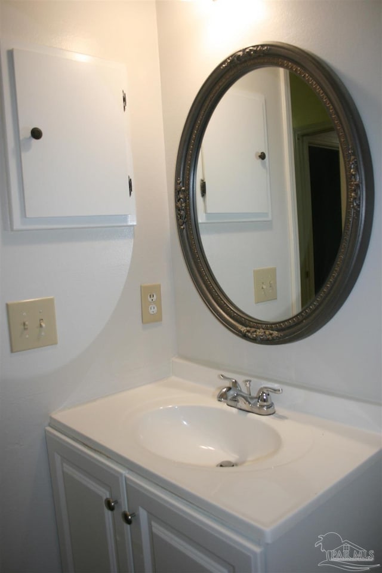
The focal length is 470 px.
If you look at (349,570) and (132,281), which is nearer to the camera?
(349,570)

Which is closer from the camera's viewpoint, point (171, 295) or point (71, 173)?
point (71, 173)

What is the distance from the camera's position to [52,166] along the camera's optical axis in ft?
3.98

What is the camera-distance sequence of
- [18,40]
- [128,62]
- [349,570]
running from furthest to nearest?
[128,62] → [18,40] → [349,570]

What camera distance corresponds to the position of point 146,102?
1.44 metres

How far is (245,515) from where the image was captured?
76 centimetres

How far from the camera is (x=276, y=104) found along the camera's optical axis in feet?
3.75

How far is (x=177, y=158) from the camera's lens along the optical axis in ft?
4.64

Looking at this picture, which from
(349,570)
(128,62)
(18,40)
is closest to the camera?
(349,570)

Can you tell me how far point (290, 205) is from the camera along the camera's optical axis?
1137 mm

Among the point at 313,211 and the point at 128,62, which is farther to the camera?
the point at 128,62

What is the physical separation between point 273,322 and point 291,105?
52cm

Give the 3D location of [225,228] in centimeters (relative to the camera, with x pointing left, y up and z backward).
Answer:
(-10, 16, -131)

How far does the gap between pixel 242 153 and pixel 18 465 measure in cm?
101

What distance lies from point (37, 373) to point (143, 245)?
1.59 feet

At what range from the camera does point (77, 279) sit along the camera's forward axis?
1303 mm

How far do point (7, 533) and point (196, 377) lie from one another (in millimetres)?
649

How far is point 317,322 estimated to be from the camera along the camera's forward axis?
42.5 inches

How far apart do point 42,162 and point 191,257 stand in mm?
492

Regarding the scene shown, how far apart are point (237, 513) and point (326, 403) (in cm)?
41

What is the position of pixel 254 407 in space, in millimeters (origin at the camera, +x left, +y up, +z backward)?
(-159, -303, -1171)

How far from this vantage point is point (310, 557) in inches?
32.8

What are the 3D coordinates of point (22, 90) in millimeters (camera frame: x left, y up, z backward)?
(414, 481, -1152)
